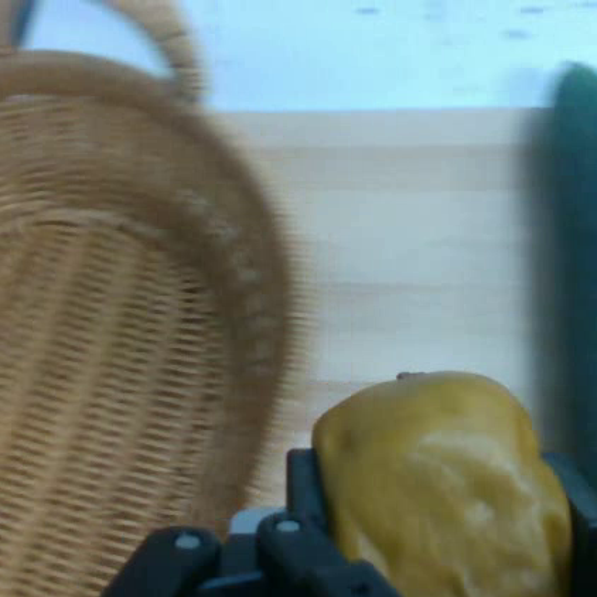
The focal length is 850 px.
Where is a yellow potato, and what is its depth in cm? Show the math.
Location: (447, 494)
Endpoints: (329, 508), (567, 494)
Size in the image = sqrt((567 - 329)^2 + (508 - 494)^2) = 238 px
Actual size: about 4.2 cm
Distance = focal length * actual size / size in the image = 850 * 4.2 / 238 = 15.0 cm
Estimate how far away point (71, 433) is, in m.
0.40
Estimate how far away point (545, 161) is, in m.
0.37
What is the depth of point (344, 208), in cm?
40.7
